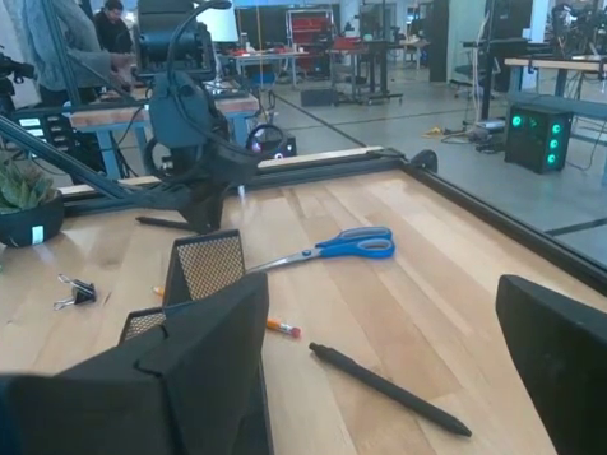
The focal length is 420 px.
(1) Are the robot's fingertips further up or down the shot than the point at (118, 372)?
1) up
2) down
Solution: 1
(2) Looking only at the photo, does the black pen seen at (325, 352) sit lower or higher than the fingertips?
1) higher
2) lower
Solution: 2
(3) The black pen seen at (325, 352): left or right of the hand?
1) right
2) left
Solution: 2
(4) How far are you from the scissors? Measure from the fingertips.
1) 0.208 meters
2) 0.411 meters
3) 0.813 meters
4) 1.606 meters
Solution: 2
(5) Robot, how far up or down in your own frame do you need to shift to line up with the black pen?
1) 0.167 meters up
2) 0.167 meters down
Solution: 2
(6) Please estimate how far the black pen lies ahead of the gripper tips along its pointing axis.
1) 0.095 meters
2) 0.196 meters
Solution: 2
